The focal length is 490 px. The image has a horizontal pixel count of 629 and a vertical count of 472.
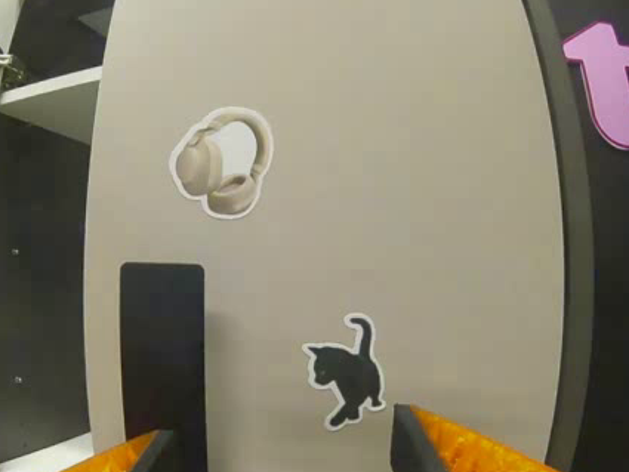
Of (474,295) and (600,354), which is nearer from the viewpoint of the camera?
(474,295)

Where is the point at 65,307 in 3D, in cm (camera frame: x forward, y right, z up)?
(53.9, -31.3, -10.6)

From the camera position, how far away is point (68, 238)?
54.4cm

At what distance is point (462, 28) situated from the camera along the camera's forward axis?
0.821 feet

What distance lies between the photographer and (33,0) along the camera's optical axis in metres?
0.425

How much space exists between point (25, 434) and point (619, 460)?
3.119ft

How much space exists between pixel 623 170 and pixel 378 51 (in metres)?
0.672

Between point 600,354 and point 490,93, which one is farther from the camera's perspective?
point 600,354

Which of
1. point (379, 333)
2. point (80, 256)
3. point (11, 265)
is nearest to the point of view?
point (379, 333)

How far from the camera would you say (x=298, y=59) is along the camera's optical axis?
23.6 centimetres

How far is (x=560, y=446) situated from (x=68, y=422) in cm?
57.2

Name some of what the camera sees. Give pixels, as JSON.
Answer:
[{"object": "handle", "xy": [165, 373]}]

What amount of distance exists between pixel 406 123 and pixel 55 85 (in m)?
0.346

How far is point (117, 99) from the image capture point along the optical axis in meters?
0.224

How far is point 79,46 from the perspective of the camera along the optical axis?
0.522 metres

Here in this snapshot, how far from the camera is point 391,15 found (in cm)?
24.5

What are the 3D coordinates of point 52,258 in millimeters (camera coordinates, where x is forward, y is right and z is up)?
(515, -317, -33)

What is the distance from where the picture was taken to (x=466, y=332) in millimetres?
233
